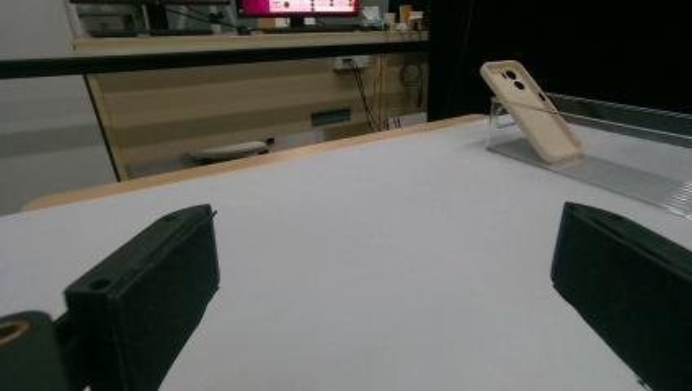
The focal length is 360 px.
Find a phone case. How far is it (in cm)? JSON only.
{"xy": [554, 140], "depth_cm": 46.2}
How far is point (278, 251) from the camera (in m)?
0.29
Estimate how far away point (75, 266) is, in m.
0.27
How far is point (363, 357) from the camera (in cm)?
19.7
